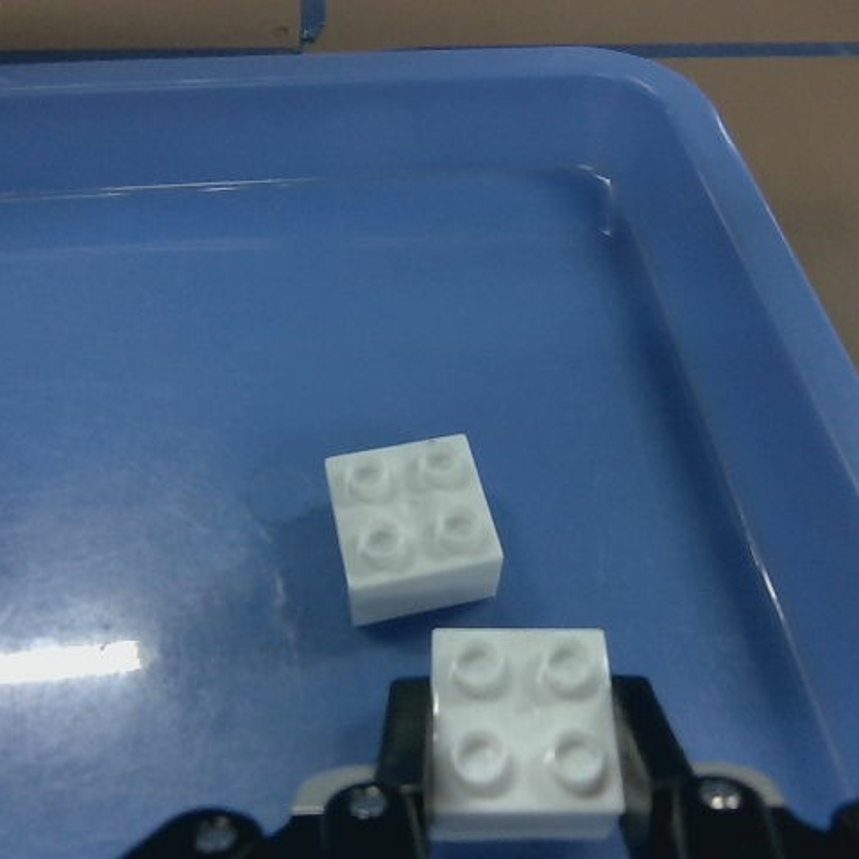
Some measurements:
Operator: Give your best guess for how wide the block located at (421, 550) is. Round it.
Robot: 3 cm
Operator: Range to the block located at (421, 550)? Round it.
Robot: 17 cm
